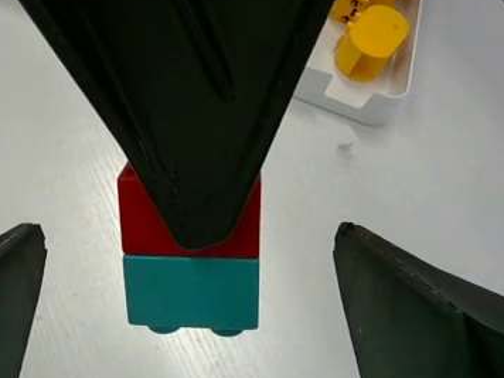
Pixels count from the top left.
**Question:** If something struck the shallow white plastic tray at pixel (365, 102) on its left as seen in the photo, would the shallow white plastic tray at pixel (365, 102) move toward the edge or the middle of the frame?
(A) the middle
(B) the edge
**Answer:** B

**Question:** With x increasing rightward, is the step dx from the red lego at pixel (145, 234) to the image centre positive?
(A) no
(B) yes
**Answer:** B

